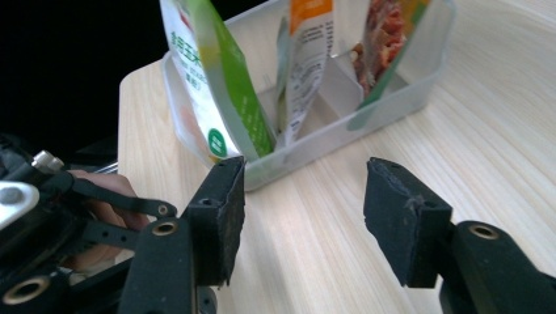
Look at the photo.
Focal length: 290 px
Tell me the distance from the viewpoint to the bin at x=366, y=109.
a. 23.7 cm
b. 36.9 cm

a

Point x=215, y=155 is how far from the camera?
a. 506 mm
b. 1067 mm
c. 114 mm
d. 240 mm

d

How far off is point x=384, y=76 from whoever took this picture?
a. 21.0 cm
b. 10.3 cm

a

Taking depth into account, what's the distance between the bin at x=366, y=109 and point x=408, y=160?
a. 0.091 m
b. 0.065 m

b

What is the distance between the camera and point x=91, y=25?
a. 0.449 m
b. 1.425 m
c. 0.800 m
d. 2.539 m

c

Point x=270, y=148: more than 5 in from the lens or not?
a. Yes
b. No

a

